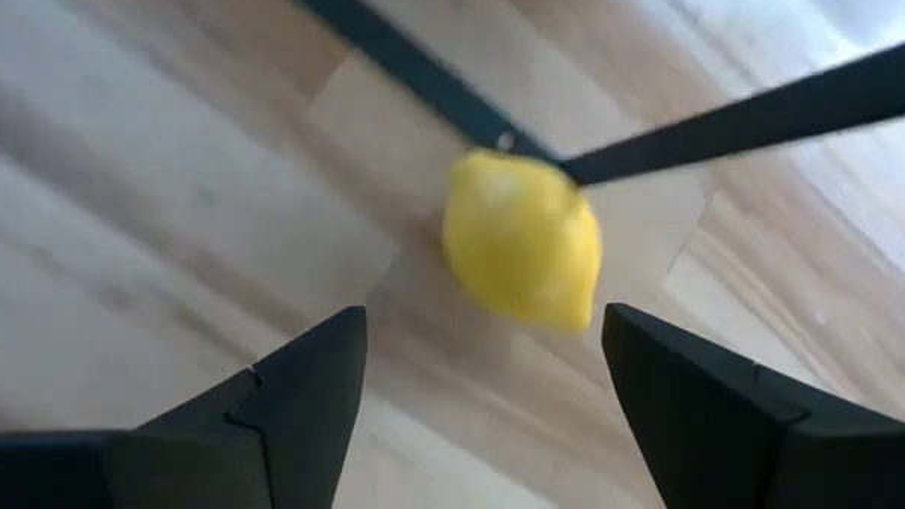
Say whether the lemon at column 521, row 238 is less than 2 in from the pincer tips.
Yes.
